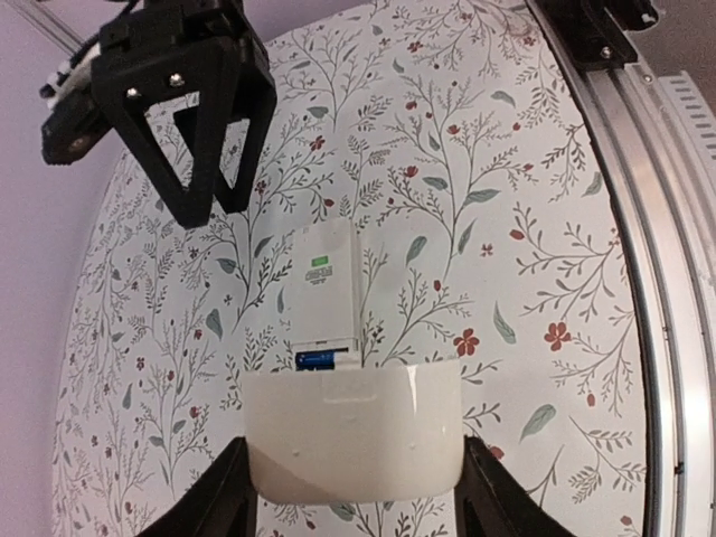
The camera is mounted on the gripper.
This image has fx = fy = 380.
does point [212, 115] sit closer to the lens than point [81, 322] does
Yes.
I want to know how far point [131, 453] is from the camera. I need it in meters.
0.339
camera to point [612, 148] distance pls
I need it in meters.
0.252
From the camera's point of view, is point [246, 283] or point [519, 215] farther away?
point [246, 283]
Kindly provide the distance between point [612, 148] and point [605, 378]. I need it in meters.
0.181
